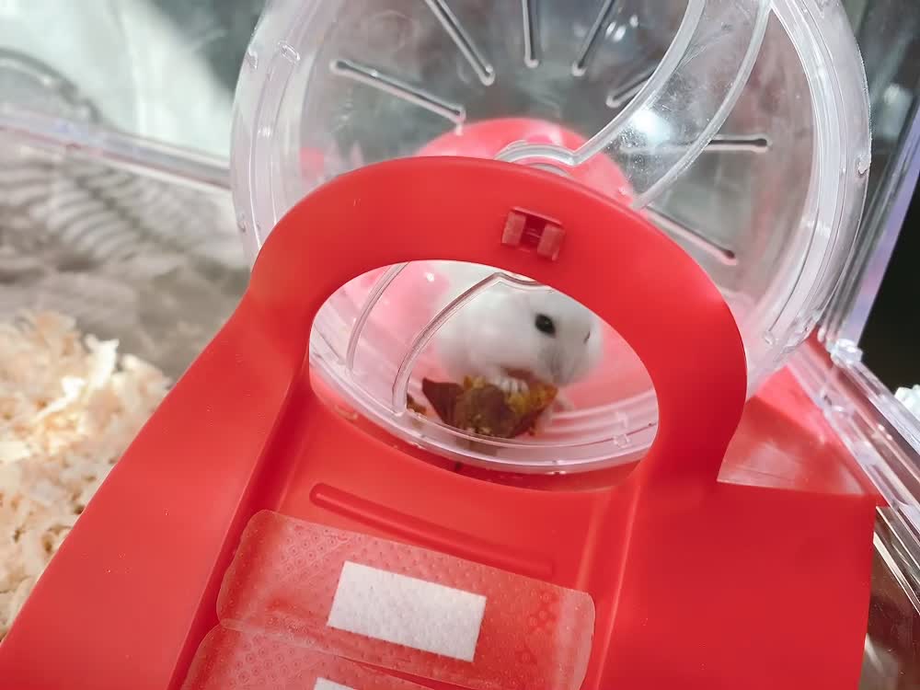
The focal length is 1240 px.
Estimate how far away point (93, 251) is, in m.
0.378
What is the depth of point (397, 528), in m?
0.271
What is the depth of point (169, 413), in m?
0.270
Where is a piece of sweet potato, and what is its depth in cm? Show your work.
Pixel: (488, 407)
Endpoints: (428, 400), (544, 410)
Size in pixels = sqrt((544 - 428)**2 + (410 - 400)**2) = 116 px
Real size ~ 2.9 cm
Depth = focal length * real size / size in pixels = 1240 * 2.9 / 116 = 31.0 cm
